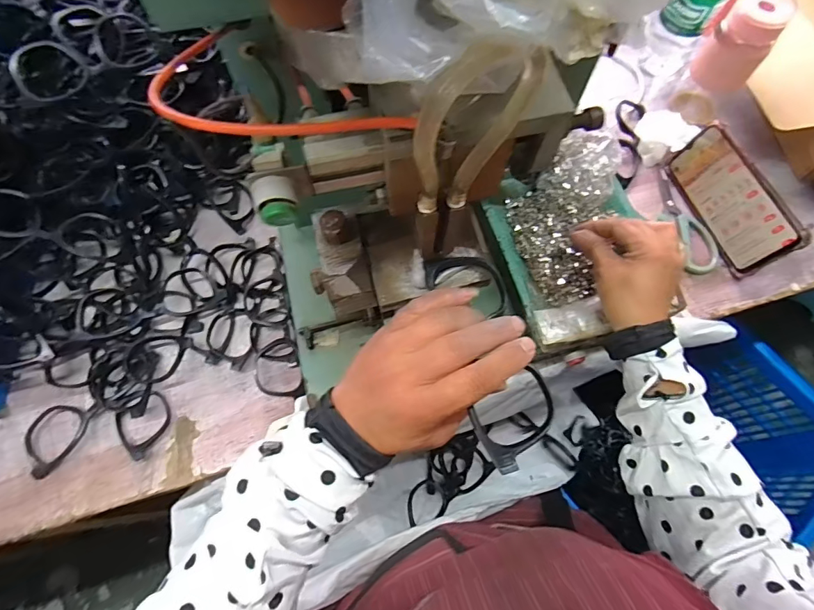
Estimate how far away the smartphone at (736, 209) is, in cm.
51.2
